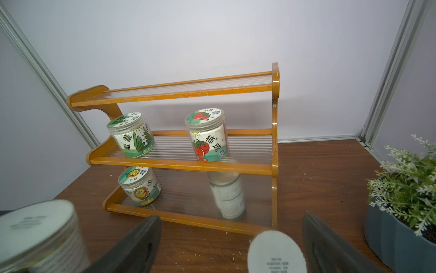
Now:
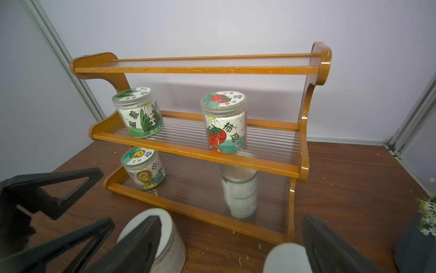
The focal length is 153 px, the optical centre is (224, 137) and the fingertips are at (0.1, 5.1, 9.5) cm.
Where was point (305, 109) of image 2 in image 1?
[274, 116]
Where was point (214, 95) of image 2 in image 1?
[196, 113]
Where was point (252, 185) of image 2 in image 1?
[237, 187]
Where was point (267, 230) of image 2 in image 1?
[256, 226]
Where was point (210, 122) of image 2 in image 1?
[194, 136]
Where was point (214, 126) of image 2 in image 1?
[198, 140]
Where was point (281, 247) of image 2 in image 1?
[262, 234]
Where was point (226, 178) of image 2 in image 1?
[213, 183]
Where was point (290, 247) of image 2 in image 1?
[269, 234]
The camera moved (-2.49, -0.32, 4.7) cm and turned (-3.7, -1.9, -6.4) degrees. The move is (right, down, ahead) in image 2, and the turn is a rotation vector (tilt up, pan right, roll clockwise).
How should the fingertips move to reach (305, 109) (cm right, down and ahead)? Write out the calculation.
Same point in image 1: (274, 116)
Lens distortion: small
With the camera's turn undone = (274, 116) rotated by (3.7, 1.9, 6.4) degrees = (283, 112)
Parallax in x = 283 - 305 = -22 px
Pixels from centre = 283 - 224 = 59 px
Depth = (focal length * move right - pixels from centre * move ahead) / parallax = (153 * (-2.49) - 59 * 4.7) / (-22) = (-380.97 - 277.3) / (-22) = -658.27 / (-22) = 29.9 cm
Right of the camera: about 15.7 cm
Down from the camera: about -5.2 cm
From the fingertips = (right, down, depth) - fingertips = (15.7, -5.2, 29.9) - (0.1, 5.1, 9.5) = (15.6, -10.3, 20.4) cm
Between the fingers? no
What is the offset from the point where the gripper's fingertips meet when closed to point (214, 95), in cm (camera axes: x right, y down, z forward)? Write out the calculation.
Same point in image 1: (196, 113)
Lens distortion: small
With the camera's turn undone = (196, 113) rotated by (3.7, 1.9, 6.4) degrees = (204, 100)
Parallax in x = 204 - 214 = -10 px
Pixels from centre = 204 - 224 = -20 px
Depth = (focal length * move right - pixels from centre * move ahead) / parallax = (153 * (-2.49) - (-20) * 4.7) / (-10) = (-380.97 - (-94)) / (-10) = -286.97 / (-10) = 28.7 cm
Right of the camera: about -1.9 cm
Down from the camera: about -7.5 cm
From the fingertips = (right, down, depth) - fingertips = (-1.9, -7.5, 28.7) - (0.1, 5.1, 9.5) = (-2.0, -12.6, 19.2) cm
Between the fingers? no
